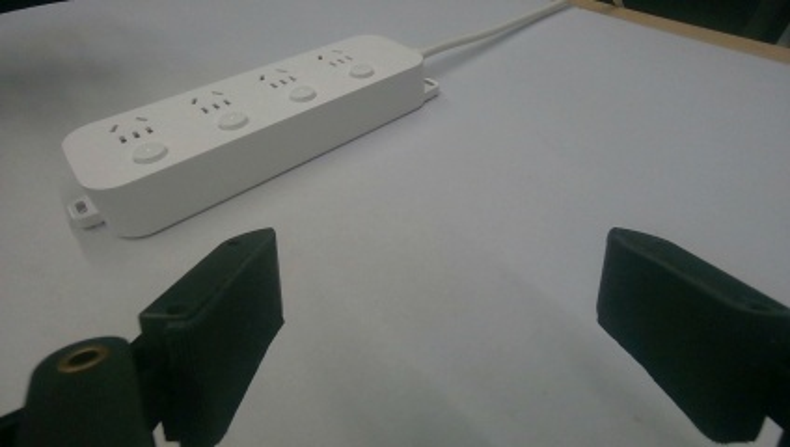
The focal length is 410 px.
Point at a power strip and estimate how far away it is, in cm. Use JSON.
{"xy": [168, 157], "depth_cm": 18.9}
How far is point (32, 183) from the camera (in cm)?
22.6
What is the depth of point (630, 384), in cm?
14.3
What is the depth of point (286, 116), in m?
0.213
